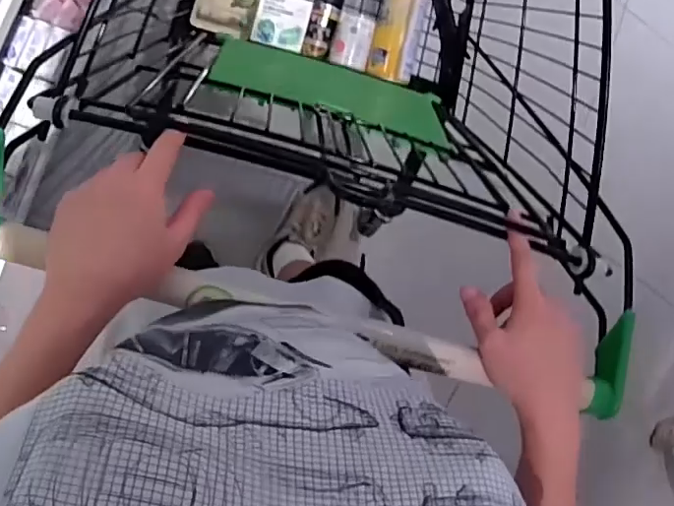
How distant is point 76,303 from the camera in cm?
33.8

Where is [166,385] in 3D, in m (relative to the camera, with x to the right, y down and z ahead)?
(-0.077, 0.061, 0.264)

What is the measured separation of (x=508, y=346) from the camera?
0.41 m

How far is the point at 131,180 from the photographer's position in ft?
1.19

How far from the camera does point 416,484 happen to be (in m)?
0.26

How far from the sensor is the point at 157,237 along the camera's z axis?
360mm

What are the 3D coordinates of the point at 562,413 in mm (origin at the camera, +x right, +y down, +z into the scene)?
(166, 110, 402)

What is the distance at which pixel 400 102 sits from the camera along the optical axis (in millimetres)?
696

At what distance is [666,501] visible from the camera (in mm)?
1728

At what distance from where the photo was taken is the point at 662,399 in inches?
65.04

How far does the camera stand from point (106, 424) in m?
0.23
